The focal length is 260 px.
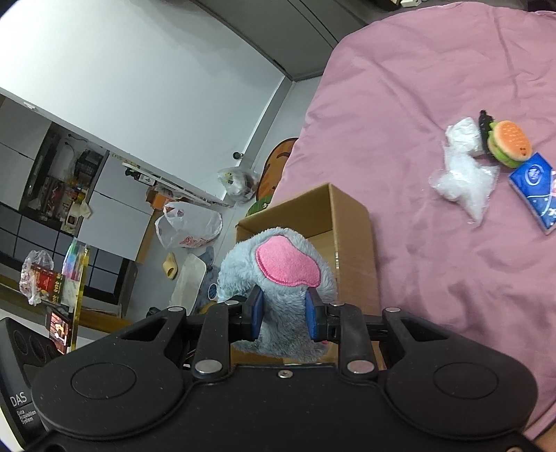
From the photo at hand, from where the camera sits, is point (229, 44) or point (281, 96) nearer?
point (229, 44)

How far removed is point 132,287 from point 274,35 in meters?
2.549

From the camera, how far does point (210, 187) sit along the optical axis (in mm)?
1350

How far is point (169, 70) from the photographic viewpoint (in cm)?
103.0

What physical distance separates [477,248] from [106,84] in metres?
1.389

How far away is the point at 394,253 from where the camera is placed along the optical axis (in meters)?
0.283

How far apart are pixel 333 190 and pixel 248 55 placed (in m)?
1.454

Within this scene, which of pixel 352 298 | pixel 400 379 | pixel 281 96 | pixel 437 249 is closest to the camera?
pixel 400 379

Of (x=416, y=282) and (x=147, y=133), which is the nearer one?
(x=416, y=282)

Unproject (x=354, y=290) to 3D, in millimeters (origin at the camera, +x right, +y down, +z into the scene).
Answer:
(63, 56, 228)

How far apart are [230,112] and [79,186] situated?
1827 millimetres

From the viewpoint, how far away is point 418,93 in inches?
12.33

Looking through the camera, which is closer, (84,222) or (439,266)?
(439,266)

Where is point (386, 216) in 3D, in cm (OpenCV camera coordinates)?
(12.5, -1.6, 30.6)

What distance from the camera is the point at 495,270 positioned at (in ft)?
0.627

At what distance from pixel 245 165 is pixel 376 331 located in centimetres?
141.9

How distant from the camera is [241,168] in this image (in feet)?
4.250

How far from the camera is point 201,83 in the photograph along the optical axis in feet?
3.808

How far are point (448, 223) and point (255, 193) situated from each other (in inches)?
45.44

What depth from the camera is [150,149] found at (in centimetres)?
108.8

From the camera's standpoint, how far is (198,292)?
4.500ft

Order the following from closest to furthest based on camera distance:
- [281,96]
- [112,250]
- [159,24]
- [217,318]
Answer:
1. [217,318]
2. [159,24]
3. [281,96]
4. [112,250]

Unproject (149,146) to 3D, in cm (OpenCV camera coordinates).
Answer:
(-65.3, -40.0, 108.3)
